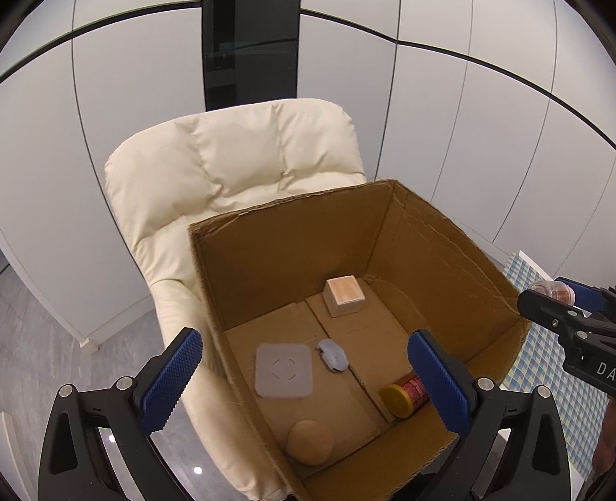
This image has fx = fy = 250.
Input: Next: the surface at (349, 192) or the surface at (371, 333), which is closer to the camera?
Output: The surface at (349, 192)
Input: Answer this for the image: the surface at (434, 178) closer to the camera than the surface at (445, 236)?
Output: Nope
Input: need distance the surface at (466, 332) to the surface at (371, 333)
Answer in inches. A rough figure will do.
Output: 6 in
Input: farther from camera: the surface at (233, 258) or the surface at (195, 394)?
Output: The surface at (233, 258)
Input: Is the surface at (466, 332) less than 20 in out from the lens?
Output: Yep
